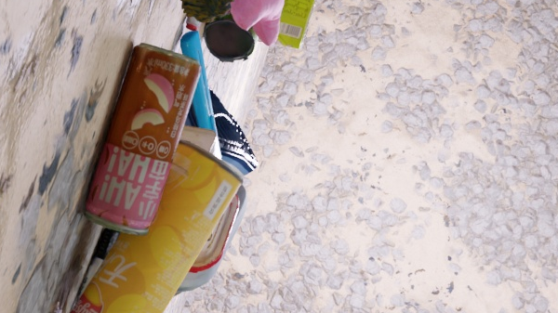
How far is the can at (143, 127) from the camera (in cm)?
68.6
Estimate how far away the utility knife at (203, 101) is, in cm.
92.8
